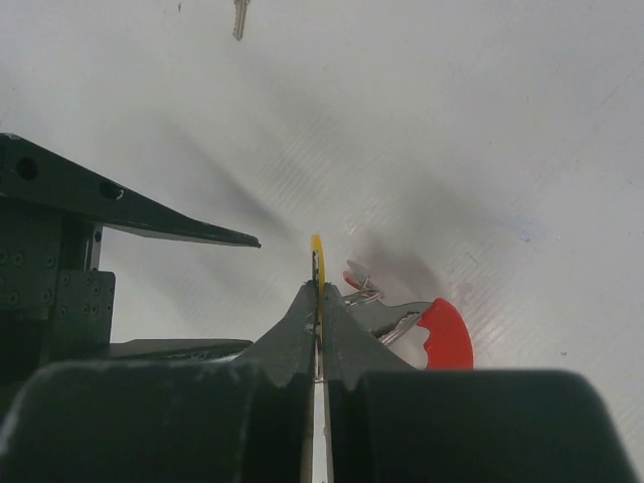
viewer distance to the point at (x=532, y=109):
258 mm.
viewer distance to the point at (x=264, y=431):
40 mm.
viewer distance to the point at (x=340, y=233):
287 mm.
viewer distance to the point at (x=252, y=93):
301 mm.
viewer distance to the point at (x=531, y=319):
260 mm.
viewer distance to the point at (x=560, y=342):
257 mm.
